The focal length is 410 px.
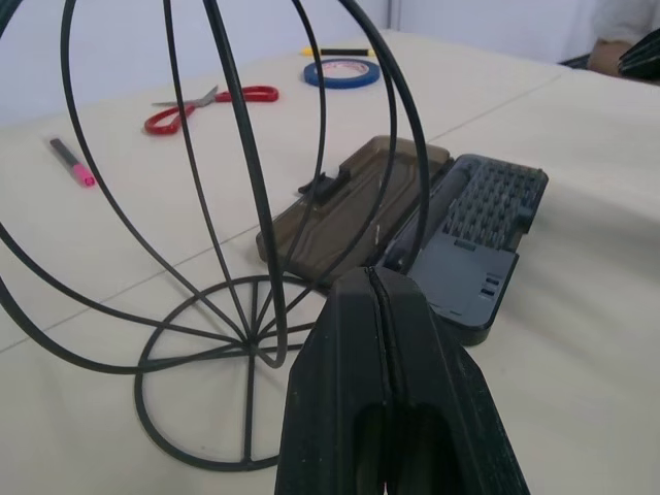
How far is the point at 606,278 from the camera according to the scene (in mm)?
268

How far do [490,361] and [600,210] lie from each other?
0.194m

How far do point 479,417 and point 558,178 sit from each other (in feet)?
1.227

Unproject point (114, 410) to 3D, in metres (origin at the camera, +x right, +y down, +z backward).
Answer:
(-0.108, 0.082, -0.206)

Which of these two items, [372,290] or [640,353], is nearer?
[372,290]

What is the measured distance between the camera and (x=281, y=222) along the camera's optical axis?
319 mm

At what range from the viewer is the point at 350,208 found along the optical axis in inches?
13.18

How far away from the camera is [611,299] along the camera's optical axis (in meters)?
0.254

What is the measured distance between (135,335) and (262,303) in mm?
77

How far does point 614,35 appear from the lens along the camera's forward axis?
0.875 metres

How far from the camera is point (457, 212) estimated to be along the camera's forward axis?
30.1 cm

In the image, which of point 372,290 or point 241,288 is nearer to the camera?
point 372,290

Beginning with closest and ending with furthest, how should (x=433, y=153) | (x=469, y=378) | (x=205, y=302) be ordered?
(x=469, y=378), (x=205, y=302), (x=433, y=153)

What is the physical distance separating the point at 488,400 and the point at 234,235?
0.907 feet

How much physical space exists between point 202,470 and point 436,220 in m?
0.211

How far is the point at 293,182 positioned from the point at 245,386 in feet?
0.697

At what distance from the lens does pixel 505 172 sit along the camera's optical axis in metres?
0.344

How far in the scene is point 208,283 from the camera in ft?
0.909

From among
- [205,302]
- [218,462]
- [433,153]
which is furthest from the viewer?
[433,153]

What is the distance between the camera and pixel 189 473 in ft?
0.596

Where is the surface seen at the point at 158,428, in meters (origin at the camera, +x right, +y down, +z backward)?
(-0.083, 0.088, -0.198)

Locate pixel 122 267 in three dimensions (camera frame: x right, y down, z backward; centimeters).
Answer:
(-14.7, 1.3, -29.3)
